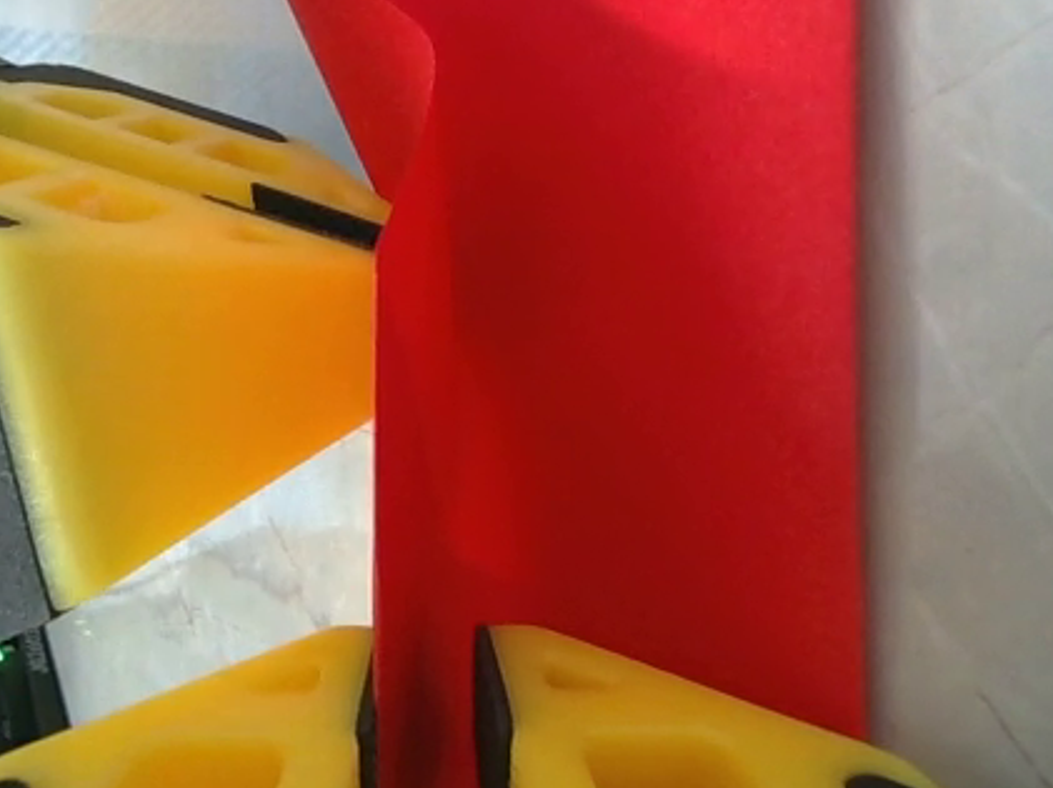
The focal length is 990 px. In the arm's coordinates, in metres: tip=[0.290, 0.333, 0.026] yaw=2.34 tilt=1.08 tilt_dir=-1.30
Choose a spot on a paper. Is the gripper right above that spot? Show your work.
Paper: pixel (656, 198)
Where the gripper would land: (434, 674)
Gap right in the picture ≈ 0.015 m
Gap up in the picture ≈ 0.044 m
Picture right, in the arm's axes = (cos(yaw), sin(yaw)) = (cos(2.34), sin(2.34)) = (-0.696, 0.718)
Picture up, in the arm's axes = (-sin(yaw), cos(yaw)) = (-0.718, -0.696)
Move = gap right * picture right + gap up * picture up = 0.015 * (-0.696, 0.718) + 0.044 * (-0.718, -0.696) = (-0.042, -0.020) m
Goal = tip + move = (0.290, 0.333) + (-0.042, -0.020) = (0.248, 0.313) m
Length of the move = sqrt((-0.042)^2 + (-0.020)^2) = 0.047 m
Lined up (within 0.02 m)? 0.047 >= 0.02, so no
